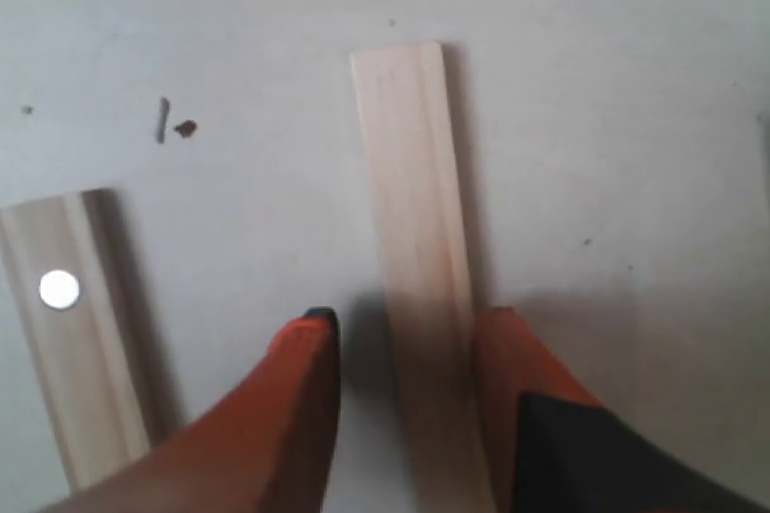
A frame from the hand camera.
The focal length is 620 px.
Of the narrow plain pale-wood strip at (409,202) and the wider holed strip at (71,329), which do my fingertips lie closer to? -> narrow plain pale-wood strip
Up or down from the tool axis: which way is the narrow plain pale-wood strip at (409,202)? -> up
